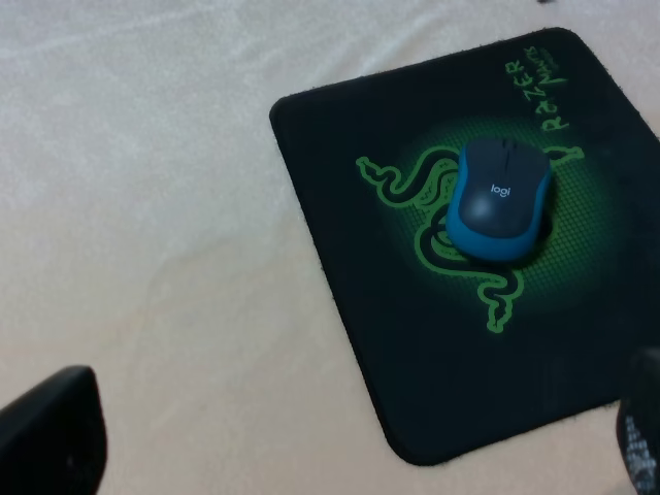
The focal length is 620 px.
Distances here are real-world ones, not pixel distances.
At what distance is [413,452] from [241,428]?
9.3 cm

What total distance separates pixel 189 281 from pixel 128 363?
0.198 ft

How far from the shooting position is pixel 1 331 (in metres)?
0.375

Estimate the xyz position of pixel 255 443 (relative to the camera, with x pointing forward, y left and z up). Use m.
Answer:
(0.338, 0.043, -0.104)

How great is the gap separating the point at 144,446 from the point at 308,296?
27.5 cm

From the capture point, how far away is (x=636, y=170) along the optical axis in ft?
1.380

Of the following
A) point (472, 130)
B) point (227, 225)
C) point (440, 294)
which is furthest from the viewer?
point (472, 130)

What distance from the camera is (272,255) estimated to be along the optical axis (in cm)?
39.7

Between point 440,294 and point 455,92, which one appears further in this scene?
point 455,92

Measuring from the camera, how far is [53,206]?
419 mm

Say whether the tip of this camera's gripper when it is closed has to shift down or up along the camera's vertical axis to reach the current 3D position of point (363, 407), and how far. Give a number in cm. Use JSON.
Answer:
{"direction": "down", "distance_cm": 5.7}

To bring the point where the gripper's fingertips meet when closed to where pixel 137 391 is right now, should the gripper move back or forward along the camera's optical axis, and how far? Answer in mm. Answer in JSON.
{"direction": "back", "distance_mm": 17}

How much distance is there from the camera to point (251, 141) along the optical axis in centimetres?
44.5

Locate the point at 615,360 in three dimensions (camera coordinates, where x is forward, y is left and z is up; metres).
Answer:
(0.354, -0.157, -0.061)

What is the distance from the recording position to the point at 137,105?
46.4 centimetres

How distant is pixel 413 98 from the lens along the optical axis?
0.459m

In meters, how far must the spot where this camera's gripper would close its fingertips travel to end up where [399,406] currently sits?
0.229

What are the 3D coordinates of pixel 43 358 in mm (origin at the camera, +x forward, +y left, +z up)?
(366, 169, -62)

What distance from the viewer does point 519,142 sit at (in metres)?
0.402

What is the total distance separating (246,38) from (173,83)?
0.070 meters

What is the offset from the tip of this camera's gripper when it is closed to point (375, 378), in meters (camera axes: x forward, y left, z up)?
(0.228, -0.019, -0.042)

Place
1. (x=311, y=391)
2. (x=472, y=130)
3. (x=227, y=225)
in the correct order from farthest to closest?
(x=472, y=130) > (x=227, y=225) > (x=311, y=391)

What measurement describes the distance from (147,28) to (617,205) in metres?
0.378

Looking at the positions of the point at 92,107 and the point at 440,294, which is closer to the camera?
the point at 440,294

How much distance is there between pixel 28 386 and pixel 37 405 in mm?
302

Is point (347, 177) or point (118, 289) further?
point (347, 177)

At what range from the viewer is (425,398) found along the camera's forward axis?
345 millimetres
